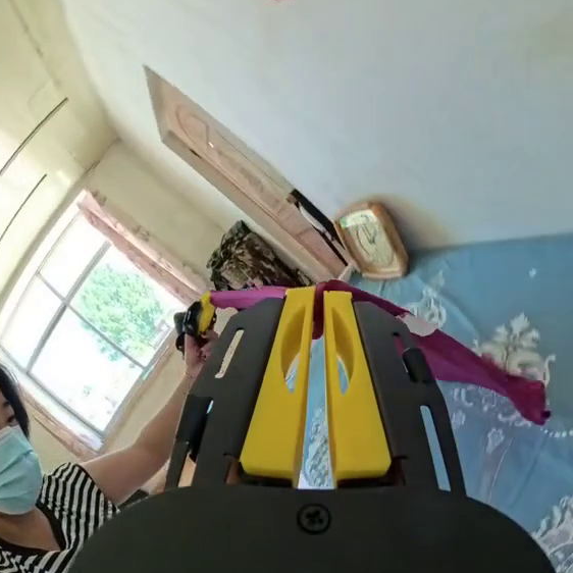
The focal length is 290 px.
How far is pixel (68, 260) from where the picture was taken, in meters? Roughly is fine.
Around 3.49 m.
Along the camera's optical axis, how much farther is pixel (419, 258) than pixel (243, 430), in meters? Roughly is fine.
Around 1.12 m.
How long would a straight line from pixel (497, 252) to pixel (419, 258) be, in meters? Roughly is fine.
Around 0.40 m.
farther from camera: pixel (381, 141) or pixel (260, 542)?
Pixel (381, 141).
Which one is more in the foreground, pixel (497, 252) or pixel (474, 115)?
Pixel (474, 115).
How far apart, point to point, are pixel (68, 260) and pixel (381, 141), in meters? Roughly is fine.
Around 4.34 m.
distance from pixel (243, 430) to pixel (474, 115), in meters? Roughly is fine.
Around 0.86 m.
